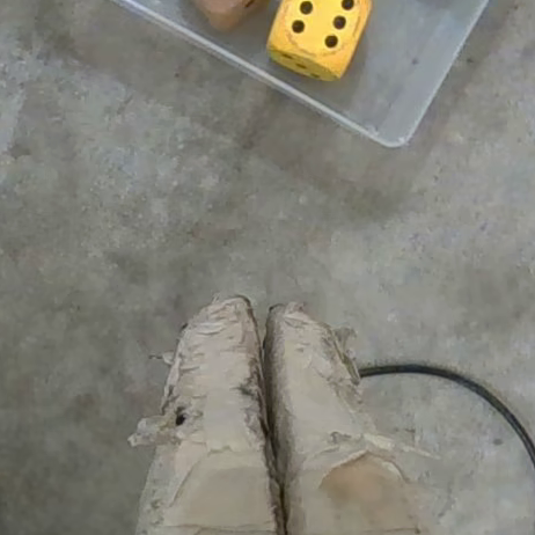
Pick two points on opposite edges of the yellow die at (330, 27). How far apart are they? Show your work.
Real span ~ 5.2 cm
Opposite edges: (279, 8), (361, 39)
Apparent span = sqrt((361 - 279)**2 + (39 - 8)**2) = 88 px
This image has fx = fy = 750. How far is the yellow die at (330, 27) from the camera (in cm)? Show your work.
Depth = focal length * real span / apparent span = 750 * 5.2 / 88 = 44.3 cm
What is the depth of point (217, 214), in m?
0.51
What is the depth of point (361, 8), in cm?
43.1
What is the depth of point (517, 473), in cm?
53.5
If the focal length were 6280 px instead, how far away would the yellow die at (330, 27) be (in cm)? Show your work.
Depth = focal length * real span / apparent span = 6280 * 5.2 / 88 = 371.1 cm
